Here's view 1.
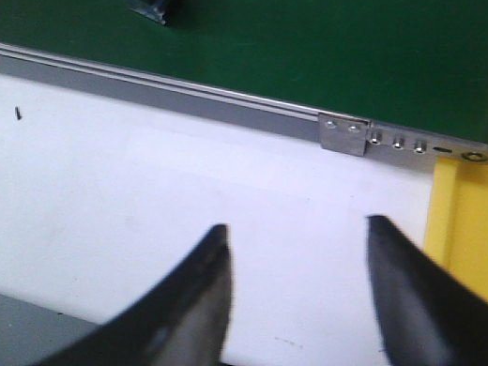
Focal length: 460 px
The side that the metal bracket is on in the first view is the right.
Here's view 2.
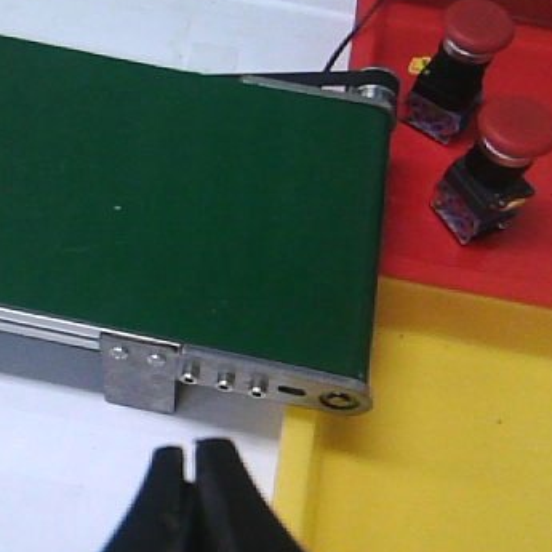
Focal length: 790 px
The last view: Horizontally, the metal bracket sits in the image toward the left.
